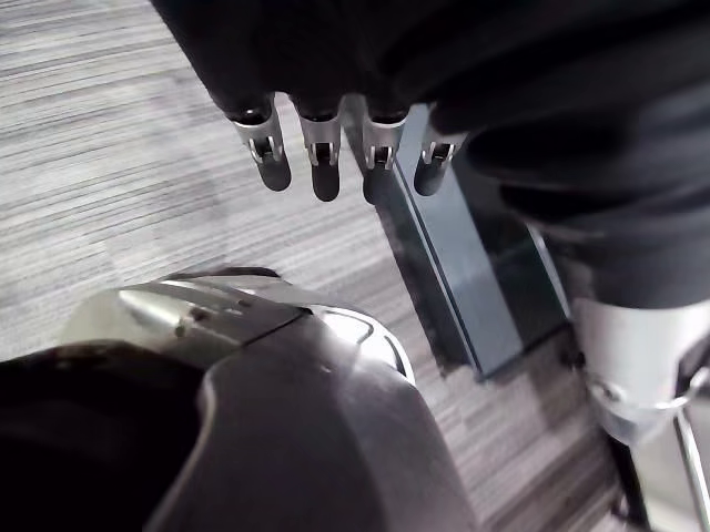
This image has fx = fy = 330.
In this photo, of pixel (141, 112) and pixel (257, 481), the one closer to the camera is pixel (257, 481).
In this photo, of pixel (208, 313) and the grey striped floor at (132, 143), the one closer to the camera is pixel (208, 313).
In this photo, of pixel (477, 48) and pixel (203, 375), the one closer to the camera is pixel (477, 48).
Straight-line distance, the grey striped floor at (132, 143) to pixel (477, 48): 0.655 m.
